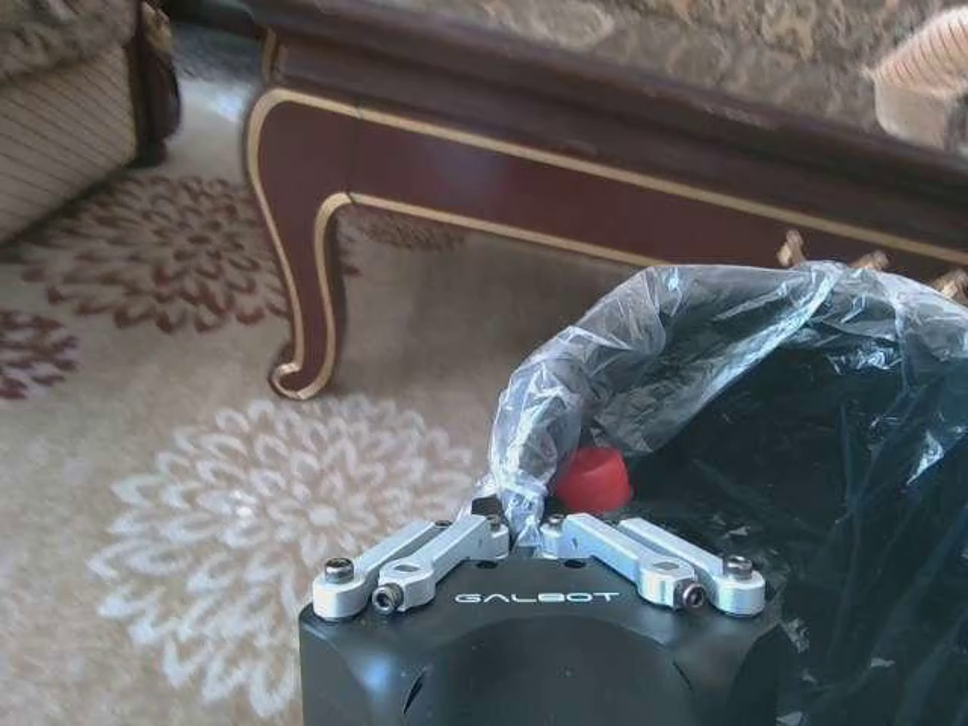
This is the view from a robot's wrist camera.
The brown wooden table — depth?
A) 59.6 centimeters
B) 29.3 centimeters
A

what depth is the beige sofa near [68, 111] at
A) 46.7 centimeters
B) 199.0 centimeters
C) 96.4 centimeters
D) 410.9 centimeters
C

